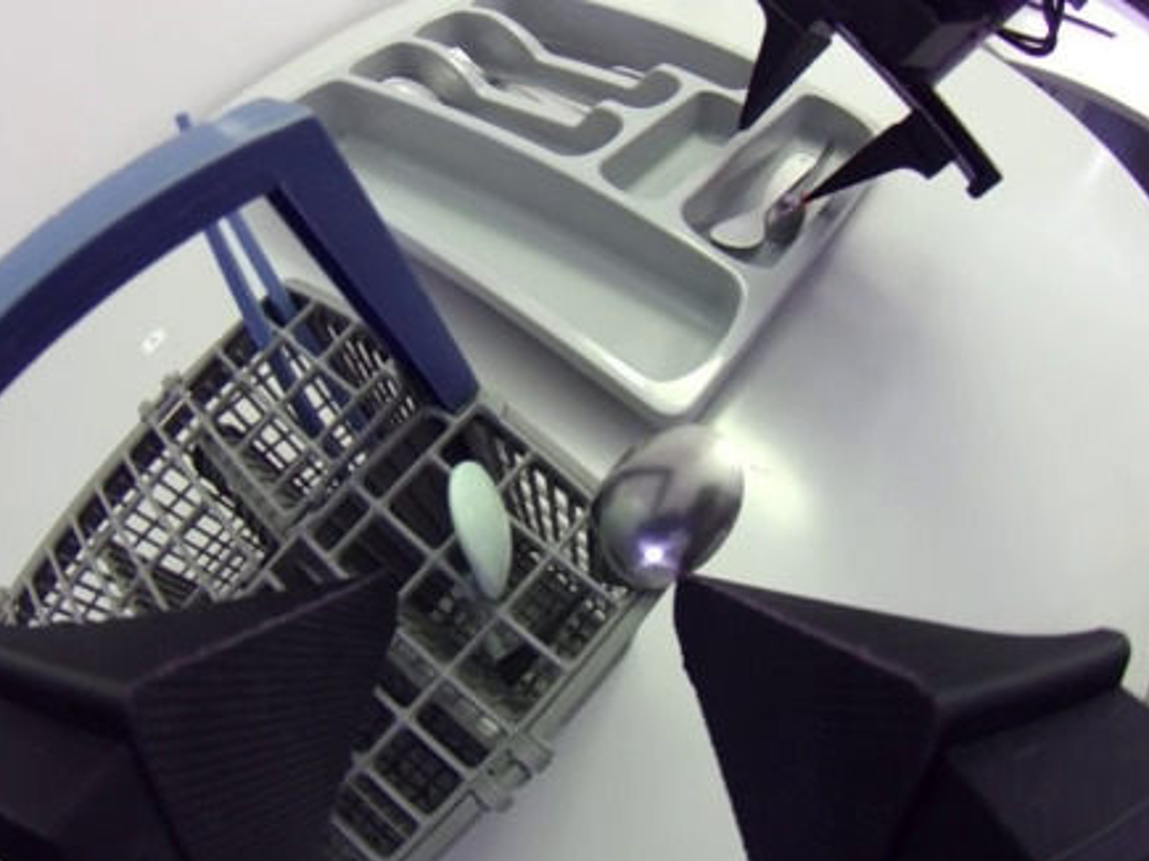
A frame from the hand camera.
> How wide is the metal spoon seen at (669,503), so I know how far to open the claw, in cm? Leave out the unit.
3.3
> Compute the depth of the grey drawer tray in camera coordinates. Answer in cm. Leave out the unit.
32.0
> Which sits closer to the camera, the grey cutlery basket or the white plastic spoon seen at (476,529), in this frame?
white plastic spoon
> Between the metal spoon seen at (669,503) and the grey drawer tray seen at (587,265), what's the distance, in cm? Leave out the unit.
23.7
